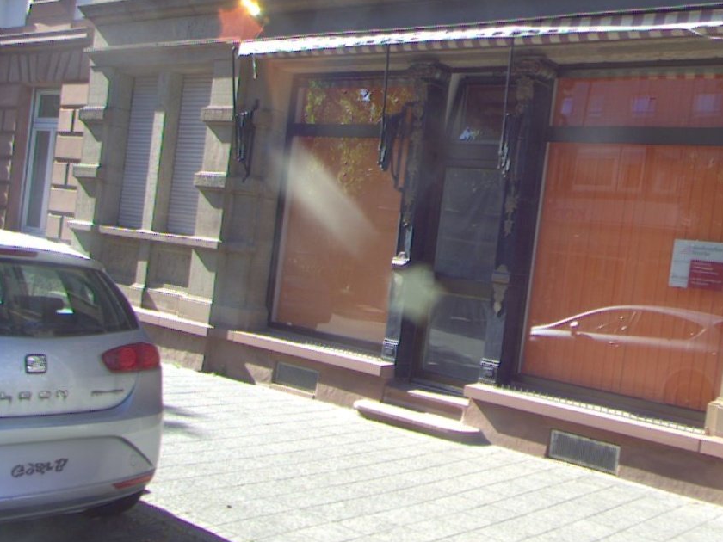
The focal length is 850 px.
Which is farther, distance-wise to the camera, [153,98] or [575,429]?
[153,98]

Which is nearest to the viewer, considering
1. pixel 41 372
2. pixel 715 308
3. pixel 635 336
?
pixel 41 372

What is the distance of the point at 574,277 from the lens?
7.91m

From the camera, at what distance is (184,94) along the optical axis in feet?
39.1

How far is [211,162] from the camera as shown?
35.8 ft

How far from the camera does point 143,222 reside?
12056mm

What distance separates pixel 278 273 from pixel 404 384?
259cm

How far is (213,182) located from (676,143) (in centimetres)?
576

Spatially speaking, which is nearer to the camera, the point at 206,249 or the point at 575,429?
the point at 575,429

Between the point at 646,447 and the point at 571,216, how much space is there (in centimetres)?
233

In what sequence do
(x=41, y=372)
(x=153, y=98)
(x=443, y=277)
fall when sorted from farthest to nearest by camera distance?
1. (x=153, y=98)
2. (x=443, y=277)
3. (x=41, y=372)

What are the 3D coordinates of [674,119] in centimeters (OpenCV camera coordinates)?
(279, -132, 731)

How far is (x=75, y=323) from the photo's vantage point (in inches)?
167

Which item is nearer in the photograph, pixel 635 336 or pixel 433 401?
pixel 635 336

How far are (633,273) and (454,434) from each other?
2179mm

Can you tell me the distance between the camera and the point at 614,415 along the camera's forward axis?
694cm

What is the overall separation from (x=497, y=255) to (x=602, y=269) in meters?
1.00

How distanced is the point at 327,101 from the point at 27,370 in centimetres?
710

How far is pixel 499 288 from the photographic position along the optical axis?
798 centimetres

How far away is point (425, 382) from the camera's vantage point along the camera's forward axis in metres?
8.80

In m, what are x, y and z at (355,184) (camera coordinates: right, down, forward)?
(-0.04, -0.96, 10.05)

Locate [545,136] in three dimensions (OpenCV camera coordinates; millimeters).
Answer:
(1770, -1249, 8030)

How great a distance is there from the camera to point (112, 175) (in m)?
12.7
